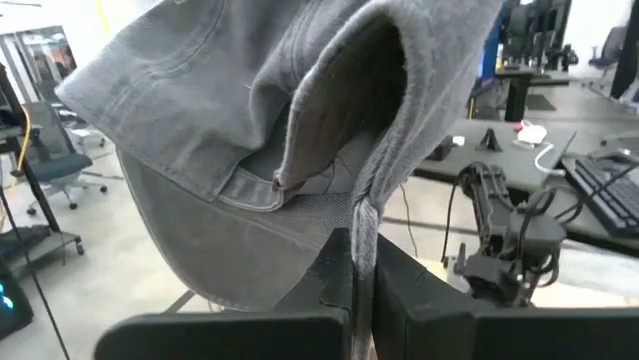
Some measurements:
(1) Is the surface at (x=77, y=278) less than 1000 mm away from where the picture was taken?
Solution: Nope
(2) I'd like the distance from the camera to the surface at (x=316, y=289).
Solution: About 66 mm
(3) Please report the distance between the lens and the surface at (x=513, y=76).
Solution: About 2855 mm
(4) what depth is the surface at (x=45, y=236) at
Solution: About 2543 mm
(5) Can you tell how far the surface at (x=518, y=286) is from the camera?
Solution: About 408 mm
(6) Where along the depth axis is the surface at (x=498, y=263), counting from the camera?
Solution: About 422 mm
